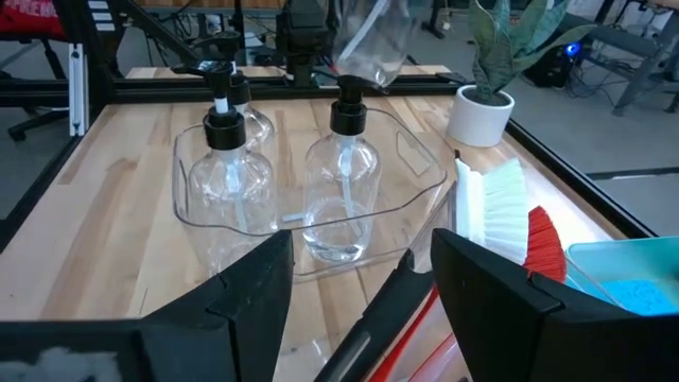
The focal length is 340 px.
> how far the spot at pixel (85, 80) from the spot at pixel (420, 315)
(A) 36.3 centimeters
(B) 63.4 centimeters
B
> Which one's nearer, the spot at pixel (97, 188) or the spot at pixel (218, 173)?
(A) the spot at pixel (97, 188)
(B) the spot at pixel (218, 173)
B
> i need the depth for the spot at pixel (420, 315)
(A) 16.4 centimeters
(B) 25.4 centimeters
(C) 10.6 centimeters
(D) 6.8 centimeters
B
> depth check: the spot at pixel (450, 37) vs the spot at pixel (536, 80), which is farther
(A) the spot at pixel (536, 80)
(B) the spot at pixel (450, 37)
B
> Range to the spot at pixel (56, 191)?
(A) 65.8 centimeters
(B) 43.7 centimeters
B
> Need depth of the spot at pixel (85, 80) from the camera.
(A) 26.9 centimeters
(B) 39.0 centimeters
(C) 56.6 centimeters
C
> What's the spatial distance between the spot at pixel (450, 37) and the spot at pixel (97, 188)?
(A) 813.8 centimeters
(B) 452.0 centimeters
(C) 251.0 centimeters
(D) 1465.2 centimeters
B
